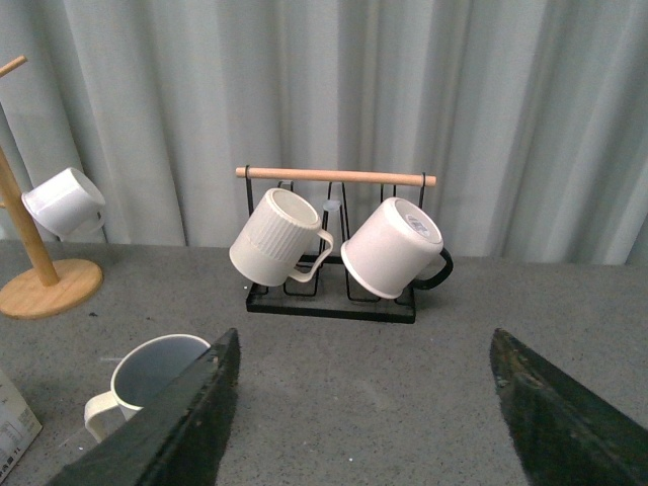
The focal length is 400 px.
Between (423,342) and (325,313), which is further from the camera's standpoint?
(325,313)

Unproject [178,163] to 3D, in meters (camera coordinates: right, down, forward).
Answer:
(-0.231, -0.134, 0.637)

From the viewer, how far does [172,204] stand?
0.666 meters

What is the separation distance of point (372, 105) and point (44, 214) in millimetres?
467

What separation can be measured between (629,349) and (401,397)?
0.297 metres

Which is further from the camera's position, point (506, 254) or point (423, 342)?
point (506, 254)

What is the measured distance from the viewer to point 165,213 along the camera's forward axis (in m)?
0.669

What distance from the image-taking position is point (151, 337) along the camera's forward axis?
0.500 m

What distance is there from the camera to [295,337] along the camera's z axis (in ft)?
1.649

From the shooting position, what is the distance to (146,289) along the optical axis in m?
0.588

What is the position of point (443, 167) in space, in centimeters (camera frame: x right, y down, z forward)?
(19.2, -12.9, 64.6)

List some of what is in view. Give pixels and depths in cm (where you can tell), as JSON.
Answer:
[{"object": "wooden bar", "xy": [334, 175], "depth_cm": 50.5}, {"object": "black wire rack", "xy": [334, 304]}, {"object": "smooth white mug", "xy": [390, 248], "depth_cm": 44.0}, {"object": "ribbed white mug", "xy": [275, 237], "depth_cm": 45.7}]

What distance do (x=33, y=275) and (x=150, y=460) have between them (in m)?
0.674

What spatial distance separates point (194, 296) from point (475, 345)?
1.251 feet

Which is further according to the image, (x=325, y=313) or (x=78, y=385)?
(x=325, y=313)

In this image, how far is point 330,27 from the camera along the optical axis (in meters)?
0.513

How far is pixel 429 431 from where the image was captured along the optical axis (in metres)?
0.389

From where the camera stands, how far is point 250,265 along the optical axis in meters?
0.480
